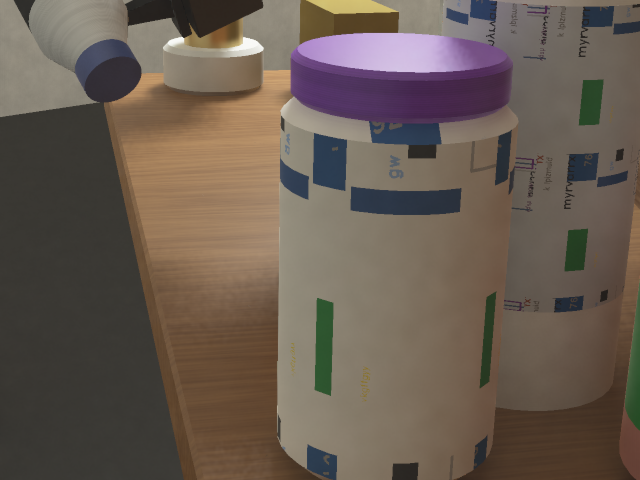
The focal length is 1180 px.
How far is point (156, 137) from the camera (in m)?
0.802
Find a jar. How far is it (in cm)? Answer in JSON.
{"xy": [393, 254], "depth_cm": 35.0}
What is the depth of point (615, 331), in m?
0.451
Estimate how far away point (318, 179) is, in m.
0.353
